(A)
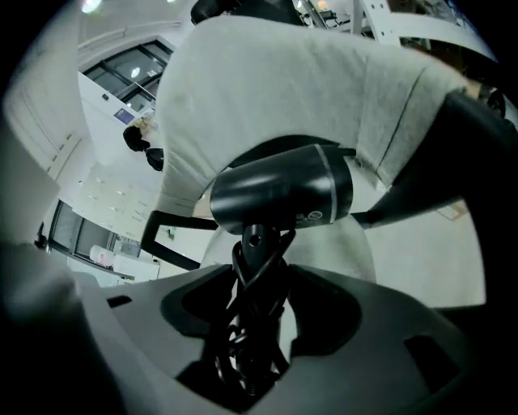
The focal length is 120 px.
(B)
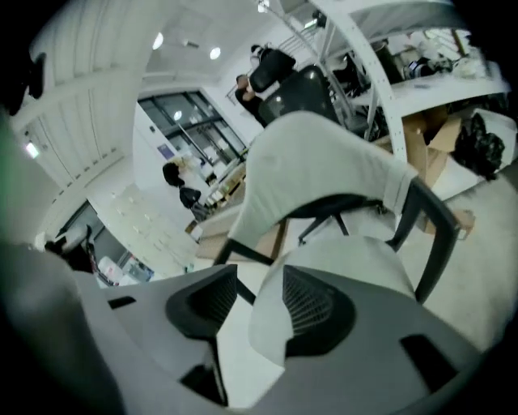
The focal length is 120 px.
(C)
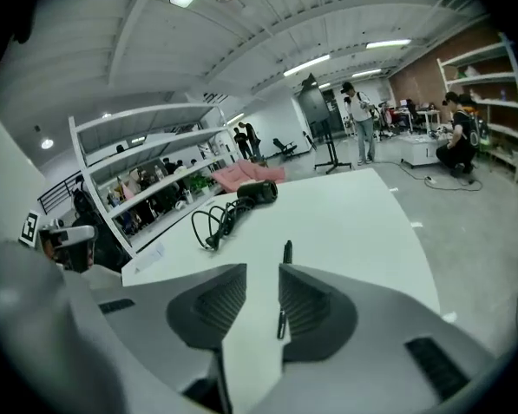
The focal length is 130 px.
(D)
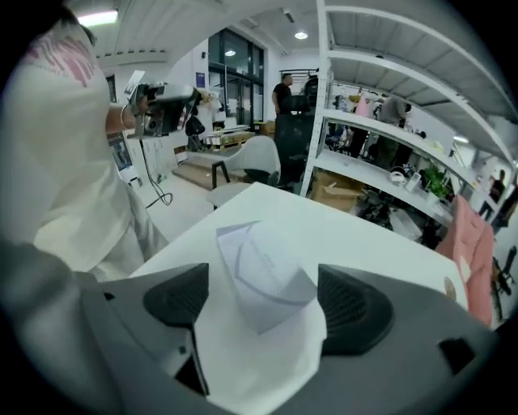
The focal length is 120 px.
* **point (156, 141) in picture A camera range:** 2017 millimetres
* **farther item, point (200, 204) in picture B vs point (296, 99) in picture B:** Point (200, 204) in picture B
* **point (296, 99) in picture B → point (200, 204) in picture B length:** 2727 millimetres
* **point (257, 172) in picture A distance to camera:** 93 millimetres
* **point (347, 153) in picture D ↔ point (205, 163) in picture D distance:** 2389 millimetres
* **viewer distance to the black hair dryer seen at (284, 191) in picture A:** 86 millimetres
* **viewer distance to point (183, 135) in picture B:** 3428 millimetres
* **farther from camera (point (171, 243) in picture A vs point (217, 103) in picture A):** Point (171, 243) in picture A
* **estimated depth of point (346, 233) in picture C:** 188 millimetres
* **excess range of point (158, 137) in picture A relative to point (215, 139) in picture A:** 1789 millimetres
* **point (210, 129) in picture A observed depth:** 235 millimetres
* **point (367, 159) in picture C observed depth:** 2164 millimetres
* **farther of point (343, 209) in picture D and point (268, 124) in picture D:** Point (268, 124) in picture D
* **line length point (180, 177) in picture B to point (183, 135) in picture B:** 2015 millimetres
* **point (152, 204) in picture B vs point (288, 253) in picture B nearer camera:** Point (288, 253) in picture B
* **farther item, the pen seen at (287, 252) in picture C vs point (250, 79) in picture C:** Point (250, 79) in picture C
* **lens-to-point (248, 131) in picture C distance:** 4034 millimetres
